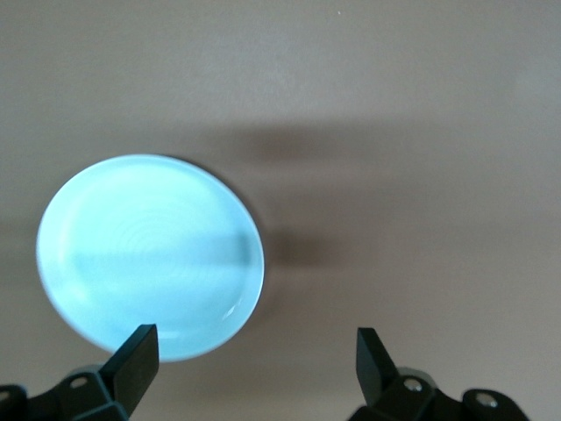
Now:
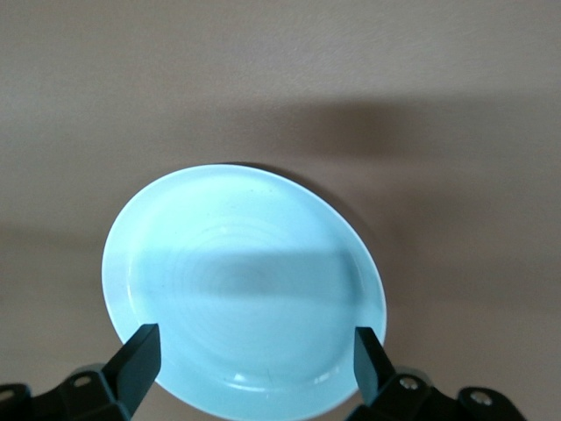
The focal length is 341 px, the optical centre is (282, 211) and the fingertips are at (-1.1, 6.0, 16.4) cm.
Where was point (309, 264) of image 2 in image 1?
[212, 236]
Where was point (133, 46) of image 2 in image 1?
[59, 66]
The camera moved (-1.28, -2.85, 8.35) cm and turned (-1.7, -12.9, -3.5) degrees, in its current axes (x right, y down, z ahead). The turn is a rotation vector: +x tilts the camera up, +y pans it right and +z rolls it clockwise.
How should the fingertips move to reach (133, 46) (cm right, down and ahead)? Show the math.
Same point in image 1: (59, 66)
Lens distortion: small, but the parallax is too slight for a reliable depth
Depth by eye: about 19.5 cm
Right of the camera: about -8.6 cm
Down from the camera: about -9.6 cm
From the fingertips = (right, down, depth) - fingertips = (-8.6, -9.6, 19.5) - (-1.1, 6.0, 16.4) = (-7.5, -15.6, 3.1) cm
If I closed now, would that point be between the fingertips? no
